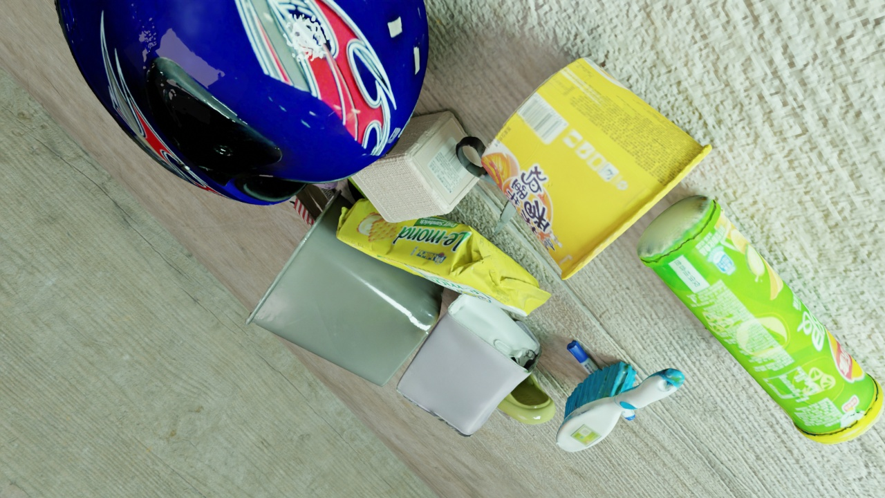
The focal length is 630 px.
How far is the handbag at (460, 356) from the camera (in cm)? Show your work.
Edges: (504, 310), (433, 415)
Real span ≈ 18.6 cm
Span in pixels = √((504 - 433)² + (415 - 310)²) = 127 px
Distance from the camera = focal length · real span / span in pixels = 630 · 18.6 / 127 = 92.3 cm
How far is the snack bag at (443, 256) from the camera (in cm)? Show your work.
Edges: (342, 209), (550, 295)
Real span ≈ 27.4 cm
Span in pixels = √((550 - 342)² + (295 - 209)²) = 225 px
Distance from the camera = focal length · real span / span in pixels = 630 · 27.4 / 225 = 76.7 cm
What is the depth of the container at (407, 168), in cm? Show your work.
Edges: (381, 215), (467, 133)
Real span ≈ 12.7 cm
Span in pixels = √((467 - 381)² + (215 - 133)²) = 119 px
Distance from the camera = focal length · real span / span in pixels = 630 · 12.7 / 119 = 67.2 cm
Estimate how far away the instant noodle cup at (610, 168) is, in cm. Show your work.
Edges: (564, 278), (710, 146)
Real span ≈ 14.5 cm
Span in pixels = √((710 - 564)² + (278 - 146)²) = 197 px
Distance from the camera = focal length · real span / span in pixels = 630 · 14.5 / 197 = 46.4 cm
